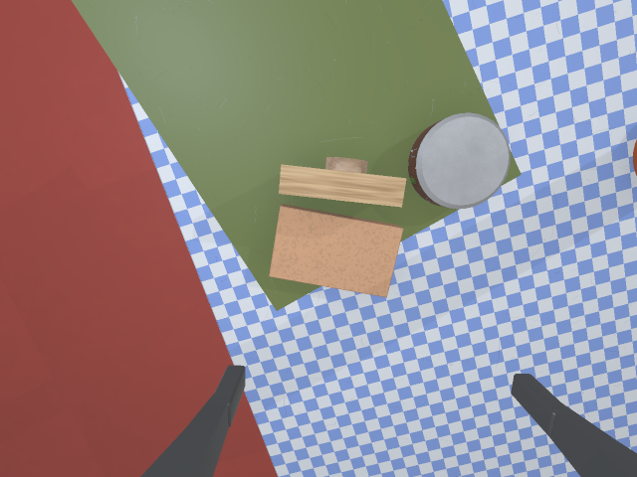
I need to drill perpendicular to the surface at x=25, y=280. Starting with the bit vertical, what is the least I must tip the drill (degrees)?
0°
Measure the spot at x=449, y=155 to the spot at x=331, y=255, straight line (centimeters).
14 cm
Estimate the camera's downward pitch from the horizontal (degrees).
79°
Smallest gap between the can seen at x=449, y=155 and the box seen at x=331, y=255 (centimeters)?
4 cm
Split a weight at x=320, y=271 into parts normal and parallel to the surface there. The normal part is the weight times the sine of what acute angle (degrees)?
90°
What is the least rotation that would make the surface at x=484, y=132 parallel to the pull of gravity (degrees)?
90°
